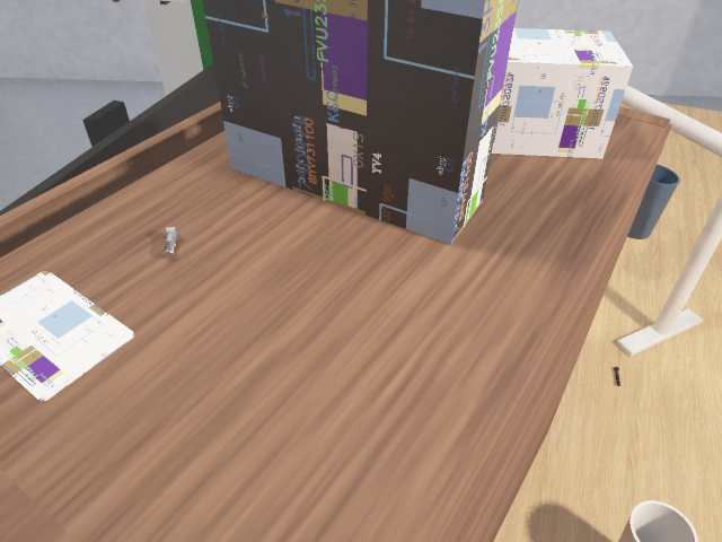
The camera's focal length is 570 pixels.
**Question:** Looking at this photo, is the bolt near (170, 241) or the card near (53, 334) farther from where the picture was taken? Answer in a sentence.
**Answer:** The bolt, it's more distant.

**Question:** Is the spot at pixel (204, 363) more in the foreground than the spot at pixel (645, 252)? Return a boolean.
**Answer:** true

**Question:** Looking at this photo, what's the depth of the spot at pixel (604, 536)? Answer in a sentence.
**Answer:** The spot at pixel (604, 536) sits about 687 millimeters away.

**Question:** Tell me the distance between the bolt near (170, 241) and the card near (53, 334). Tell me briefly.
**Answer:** ~85 millimeters

